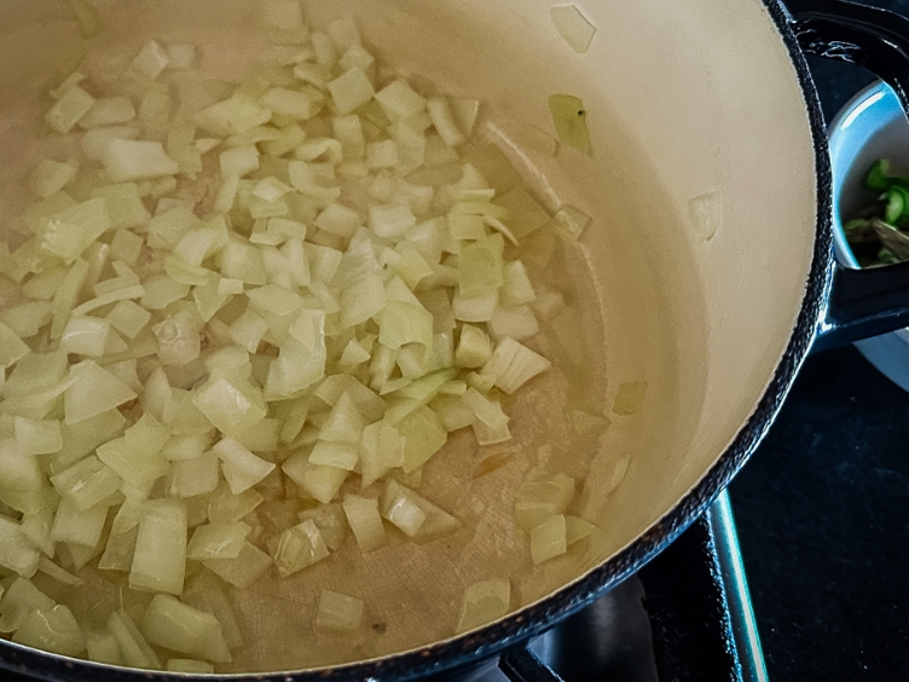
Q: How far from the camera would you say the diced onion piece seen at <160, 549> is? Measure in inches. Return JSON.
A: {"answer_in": 12.6}
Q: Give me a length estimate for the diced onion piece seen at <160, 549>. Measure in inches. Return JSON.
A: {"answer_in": 0.9}
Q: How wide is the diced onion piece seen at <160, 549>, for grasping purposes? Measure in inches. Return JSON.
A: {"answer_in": 0.5}
